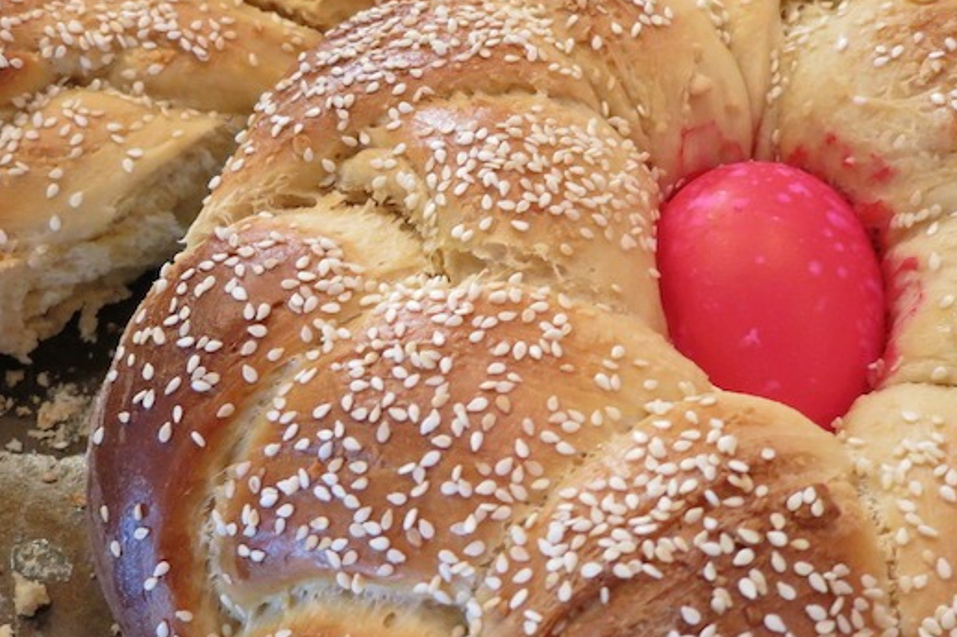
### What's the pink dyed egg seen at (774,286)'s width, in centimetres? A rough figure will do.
4 cm

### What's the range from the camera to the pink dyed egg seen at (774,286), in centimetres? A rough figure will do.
37 cm

